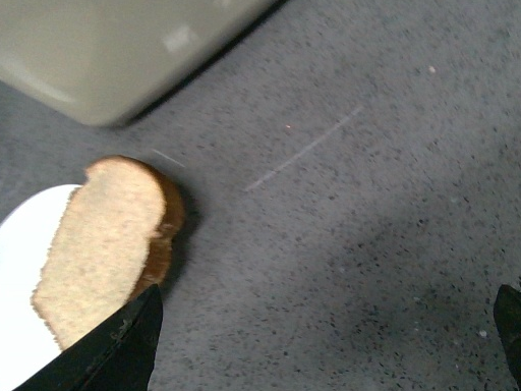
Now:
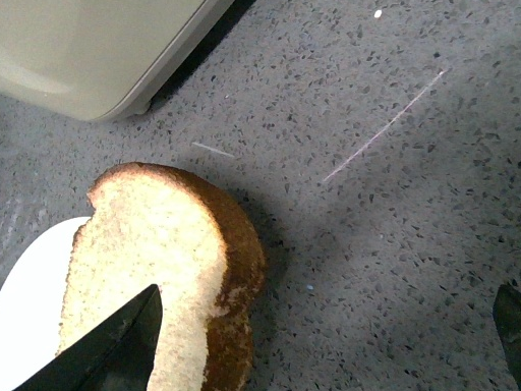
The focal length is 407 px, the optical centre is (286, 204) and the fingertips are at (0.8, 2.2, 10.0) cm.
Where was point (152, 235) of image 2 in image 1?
[123, 196]
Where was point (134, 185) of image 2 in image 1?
[116, 168]
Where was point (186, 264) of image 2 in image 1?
[141, 211]
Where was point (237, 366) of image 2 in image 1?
[161, 264]
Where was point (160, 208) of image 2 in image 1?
[130, 181]
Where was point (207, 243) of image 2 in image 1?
[155, 201]
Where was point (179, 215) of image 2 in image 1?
[141, 186]
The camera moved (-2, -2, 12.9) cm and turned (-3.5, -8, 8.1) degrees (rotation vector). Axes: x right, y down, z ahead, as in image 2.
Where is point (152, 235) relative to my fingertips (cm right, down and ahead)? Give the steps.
Same point in image 1: (123, 196)
Lens distortion: small
With the camera's turn undone = (123, 196) rotated by (3.5, 8, -8.1) degrees = (184, 190)
Disparity in y = 190 - 235 = -45 px
Pixels from centre = 190 - 204 = -14 px
Depth = (focal length · move down - pixels from centre · move ahead) / disparity = (407 · (-2) - (-14) · 12.9) / (-45) = (-814 - (-180.6)) / (-45) = -633.4 / (-45) = 14.1 cm
Right of the camera = (x - centre x) · depth / focal length = (152 - 286) · 14.1 / 407 = -4.6 cm
Down from the camera = (y - centre y) · depth / focal length = (235 - 204) · 14.1 / 407 = 1.1 cm
From the fingertips = (right, down, depth) - fingertips = (-4.6, 1.1, 14.1) - (0.8, 2.2, 10.0) = (-5.4, -1.1, 4.1) cm
Between the fingers? no
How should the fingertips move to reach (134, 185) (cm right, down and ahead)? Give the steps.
Same point in image 1: (116, 168)
Lens distortion: small
With the camera's turn undone = (116, 168) rotated by (3.5, 8, -8.1) degrees = (174, 165)
Disparity in x = 174 - 134 = 40 px
Pixels from centre = 174 - 286 = -112 px
Depth = (focal length · move right - pixels from centre · move ahead) / disparity = (407 · (-2) - (-112) · 12.9) / 40 = (-814 - (-1444.8)) / 40 = 630.8 / 40 = 15.8 cm
Right of the camera = (x - centre x) · depth / focal length = (134 - 286) · 15.8 / 407 = -5.9 cm
Down from the camera = (y - centre y) · depth / focal length = (185 - 204) · 15.8 / 407 = -0.7 cm
From the fingertips = (right, down, depth) - fingertips = (-5.9, -0.7, 15.8) - (0.8, 2.2, 10.0) = (-6.7, -2.9, 5.8) cm
Between the fingers? no
